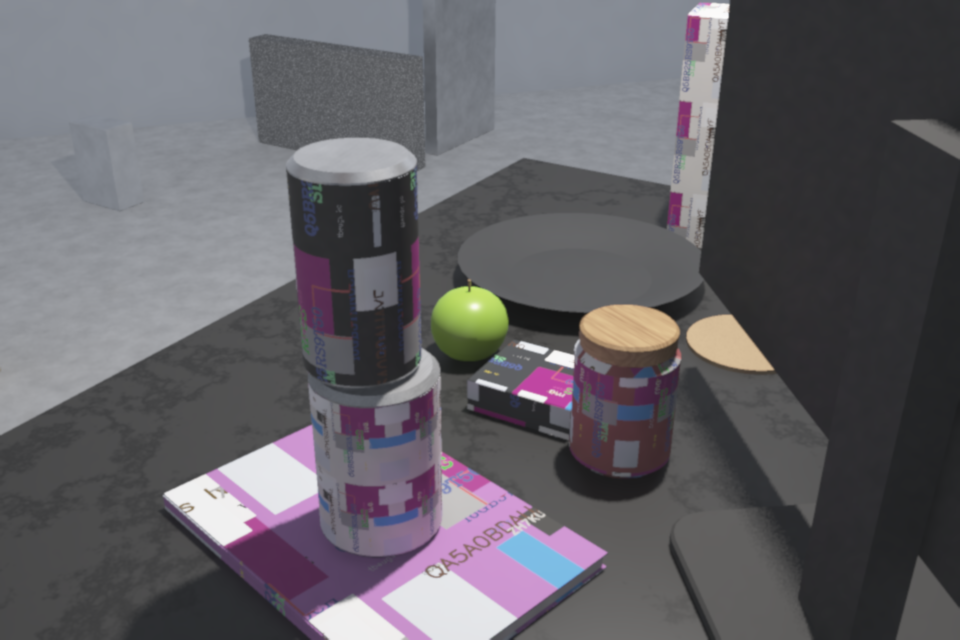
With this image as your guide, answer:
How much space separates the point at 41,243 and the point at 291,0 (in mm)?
1553

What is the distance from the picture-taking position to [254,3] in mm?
3823

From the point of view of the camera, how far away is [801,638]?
52.4 cm

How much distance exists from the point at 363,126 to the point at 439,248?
2476mm

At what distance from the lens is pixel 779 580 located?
1.850 feet

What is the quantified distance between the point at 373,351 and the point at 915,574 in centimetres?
33.5

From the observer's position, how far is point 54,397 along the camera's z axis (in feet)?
6.820

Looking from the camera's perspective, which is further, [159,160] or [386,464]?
[159,160]

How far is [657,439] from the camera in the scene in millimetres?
652

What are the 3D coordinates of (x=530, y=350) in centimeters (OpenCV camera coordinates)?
(3.9, 2.4, 77.1)

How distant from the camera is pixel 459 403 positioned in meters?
0.751

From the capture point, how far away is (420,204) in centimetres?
311.6

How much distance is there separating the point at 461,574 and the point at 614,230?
53.6cm

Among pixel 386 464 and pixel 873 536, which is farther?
pixel 386 464

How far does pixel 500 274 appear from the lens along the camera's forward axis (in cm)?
94.4

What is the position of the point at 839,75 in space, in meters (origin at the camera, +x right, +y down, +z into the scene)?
(0.191, -0.130, 0.527)

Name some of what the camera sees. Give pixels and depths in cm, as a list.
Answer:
- can [379,462]: 54.2 cm
- jar [624,390]: 62.9 cm
